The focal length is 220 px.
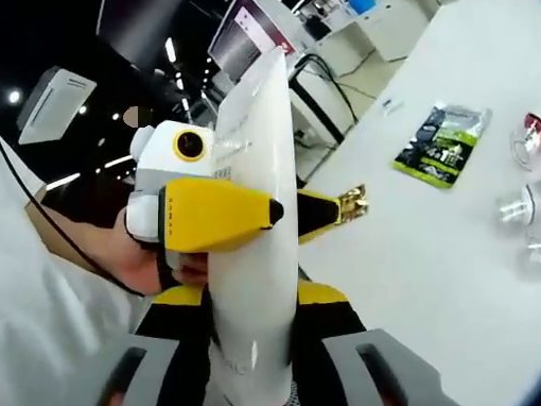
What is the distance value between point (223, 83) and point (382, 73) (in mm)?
3818

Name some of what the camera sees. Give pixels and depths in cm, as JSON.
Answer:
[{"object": "white tube", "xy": [255, 252], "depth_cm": 7.7}, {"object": "tabletop", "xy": [419, 252], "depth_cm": 19.8}]

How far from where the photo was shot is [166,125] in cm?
16.3

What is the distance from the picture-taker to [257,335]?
0.075 meters

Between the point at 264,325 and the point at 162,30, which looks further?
the point at 162,30

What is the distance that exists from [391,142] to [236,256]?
1.165 feet

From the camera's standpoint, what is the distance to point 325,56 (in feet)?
10.151

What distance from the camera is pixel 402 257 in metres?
0.211

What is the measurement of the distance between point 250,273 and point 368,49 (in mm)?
4221

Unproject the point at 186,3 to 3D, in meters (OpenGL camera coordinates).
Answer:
(-0.214, 0.533, -0.393)

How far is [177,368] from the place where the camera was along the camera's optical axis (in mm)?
51

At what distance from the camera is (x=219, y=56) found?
2.117 ft

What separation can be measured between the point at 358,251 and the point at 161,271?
0.733 feet

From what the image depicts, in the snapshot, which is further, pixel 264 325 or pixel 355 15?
pixel 355 15

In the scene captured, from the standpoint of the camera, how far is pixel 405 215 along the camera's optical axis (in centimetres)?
24.0

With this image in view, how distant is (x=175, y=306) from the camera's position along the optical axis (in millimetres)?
81

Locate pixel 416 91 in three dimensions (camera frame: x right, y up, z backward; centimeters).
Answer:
(31.1, 22.0, -35.3)

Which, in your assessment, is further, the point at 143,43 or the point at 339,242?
the point at 143,43
